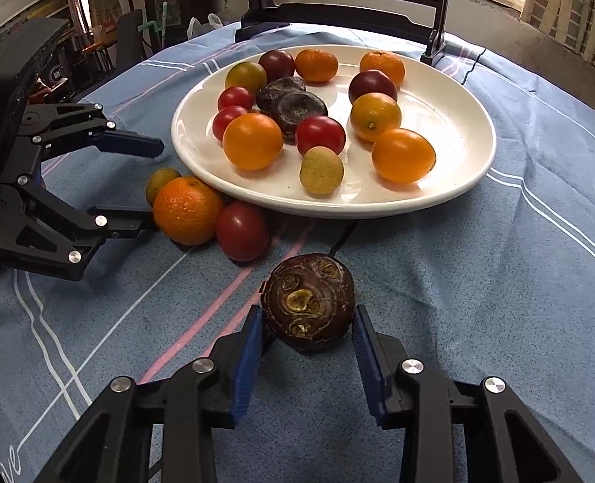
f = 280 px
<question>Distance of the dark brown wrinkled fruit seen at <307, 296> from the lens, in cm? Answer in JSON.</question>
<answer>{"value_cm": 11.4}</answer>
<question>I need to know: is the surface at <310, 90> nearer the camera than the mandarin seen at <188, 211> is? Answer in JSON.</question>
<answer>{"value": false}</answer>
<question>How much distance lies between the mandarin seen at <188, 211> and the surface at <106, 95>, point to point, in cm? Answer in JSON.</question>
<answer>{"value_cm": 38.2}</answer>
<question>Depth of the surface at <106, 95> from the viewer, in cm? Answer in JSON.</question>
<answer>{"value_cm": 33.3}</answer>
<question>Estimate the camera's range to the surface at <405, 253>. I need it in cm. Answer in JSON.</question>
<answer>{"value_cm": 13.9}</answer>
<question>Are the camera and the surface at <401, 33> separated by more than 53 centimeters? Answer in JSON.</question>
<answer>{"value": false}</answer>
